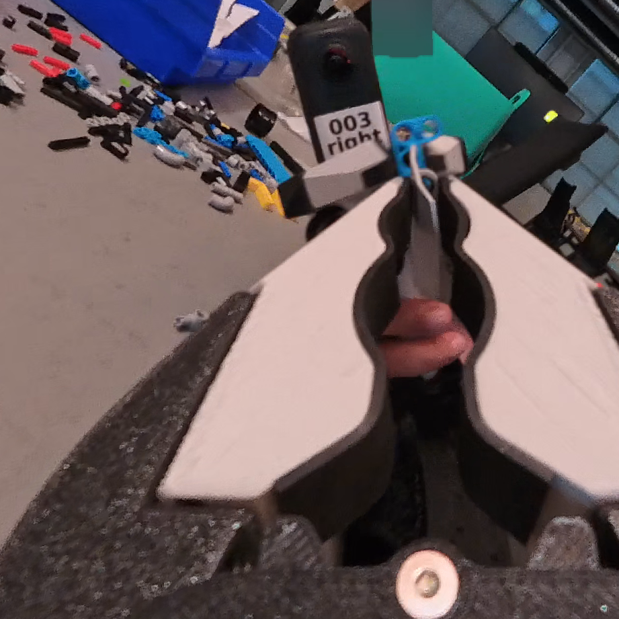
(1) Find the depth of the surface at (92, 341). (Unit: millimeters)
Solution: 249 millimeters.
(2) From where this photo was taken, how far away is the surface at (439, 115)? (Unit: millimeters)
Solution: 1364 millimeters.
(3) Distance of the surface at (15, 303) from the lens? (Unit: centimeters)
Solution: 24.2 centimeters.
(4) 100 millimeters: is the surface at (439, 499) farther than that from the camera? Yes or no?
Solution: Yes.
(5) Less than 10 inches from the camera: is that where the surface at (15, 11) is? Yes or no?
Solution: No.
